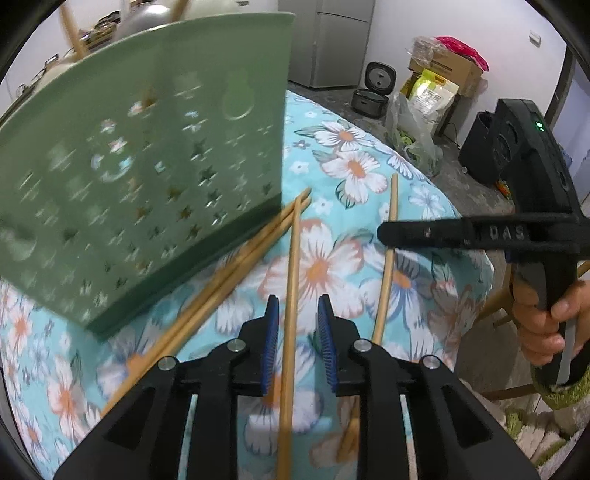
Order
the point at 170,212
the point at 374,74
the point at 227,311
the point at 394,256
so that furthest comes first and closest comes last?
the point at 374,74, the point at 394,256, the point at 227,311, the point at 170,212

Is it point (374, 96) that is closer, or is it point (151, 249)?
point (151, 249)

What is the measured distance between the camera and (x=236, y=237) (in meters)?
0.15

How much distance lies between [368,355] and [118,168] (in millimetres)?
115

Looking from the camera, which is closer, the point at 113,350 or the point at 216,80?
the point at 216,80

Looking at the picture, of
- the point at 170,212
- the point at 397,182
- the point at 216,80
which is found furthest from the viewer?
the point at 397,182

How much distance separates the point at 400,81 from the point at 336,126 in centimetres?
196.5

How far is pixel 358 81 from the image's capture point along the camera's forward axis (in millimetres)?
1688

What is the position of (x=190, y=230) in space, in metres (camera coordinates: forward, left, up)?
(0.119, 0.060, 0.010)

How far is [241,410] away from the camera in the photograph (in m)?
0.10

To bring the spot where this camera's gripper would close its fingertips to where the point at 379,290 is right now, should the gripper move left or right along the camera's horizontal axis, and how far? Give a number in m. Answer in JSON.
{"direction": "right", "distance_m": 0.056}

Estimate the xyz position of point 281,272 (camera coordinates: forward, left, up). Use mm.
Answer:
(144, 9, -15)

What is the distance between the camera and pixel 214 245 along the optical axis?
141 mm

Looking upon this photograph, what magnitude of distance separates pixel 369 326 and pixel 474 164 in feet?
5.17

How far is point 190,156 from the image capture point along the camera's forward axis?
88mm

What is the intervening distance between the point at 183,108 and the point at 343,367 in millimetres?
111

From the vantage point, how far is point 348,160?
0.681ft

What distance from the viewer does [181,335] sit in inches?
4.39

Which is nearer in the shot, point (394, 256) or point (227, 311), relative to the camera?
point (227, 311)

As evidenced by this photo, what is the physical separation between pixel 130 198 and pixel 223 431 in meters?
0.09

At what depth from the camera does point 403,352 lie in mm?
123

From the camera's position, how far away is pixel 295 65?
4.834 ft

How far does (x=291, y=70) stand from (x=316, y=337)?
7.038ft

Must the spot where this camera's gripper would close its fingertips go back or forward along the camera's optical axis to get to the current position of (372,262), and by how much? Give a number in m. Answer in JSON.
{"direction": "forward", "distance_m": 0.021}

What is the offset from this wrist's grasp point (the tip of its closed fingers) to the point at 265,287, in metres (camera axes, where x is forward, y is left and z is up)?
(0.007, 0.018, 0.011)

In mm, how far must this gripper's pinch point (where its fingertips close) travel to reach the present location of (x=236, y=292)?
37

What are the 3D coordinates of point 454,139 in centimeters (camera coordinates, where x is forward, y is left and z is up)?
(132.8, -126.7, 87.2)
